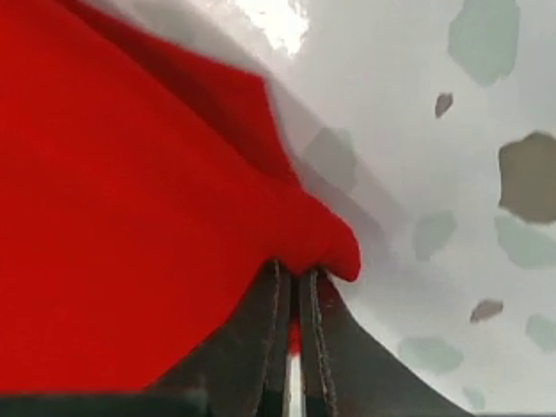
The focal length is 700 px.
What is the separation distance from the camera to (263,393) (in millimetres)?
81

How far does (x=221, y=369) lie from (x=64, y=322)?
0.333 ft

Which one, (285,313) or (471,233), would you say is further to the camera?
(471,233)

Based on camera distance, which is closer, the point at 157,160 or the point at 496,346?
the point at 157,160

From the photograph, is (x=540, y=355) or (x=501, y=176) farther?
(x=540, y=355)

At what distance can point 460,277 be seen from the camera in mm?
157

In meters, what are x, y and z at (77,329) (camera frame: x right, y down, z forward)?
(-0.051, 0.031, 0.179)

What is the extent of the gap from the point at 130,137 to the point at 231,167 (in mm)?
21

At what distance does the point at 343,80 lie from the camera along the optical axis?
0.450ft

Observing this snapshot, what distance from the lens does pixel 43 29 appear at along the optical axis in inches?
5.24

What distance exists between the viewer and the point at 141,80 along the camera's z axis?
0.136 metres

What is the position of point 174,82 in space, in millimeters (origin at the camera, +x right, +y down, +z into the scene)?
(-21, -26, 142)

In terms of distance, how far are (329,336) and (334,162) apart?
0.179 feet

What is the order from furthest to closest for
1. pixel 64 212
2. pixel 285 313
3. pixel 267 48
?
1. pixel 64 212
2. pixel 267 48
3. pixel 285 313

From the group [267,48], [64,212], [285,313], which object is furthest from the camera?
[64,212]

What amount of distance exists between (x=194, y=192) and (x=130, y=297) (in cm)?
3.8

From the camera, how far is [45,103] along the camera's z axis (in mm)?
141

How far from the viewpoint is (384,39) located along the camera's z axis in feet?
0.431

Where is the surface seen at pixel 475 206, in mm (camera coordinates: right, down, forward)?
(42, 0, 147)

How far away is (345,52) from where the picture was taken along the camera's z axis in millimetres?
134

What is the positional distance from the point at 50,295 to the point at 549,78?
125 mm

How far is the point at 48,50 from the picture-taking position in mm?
135
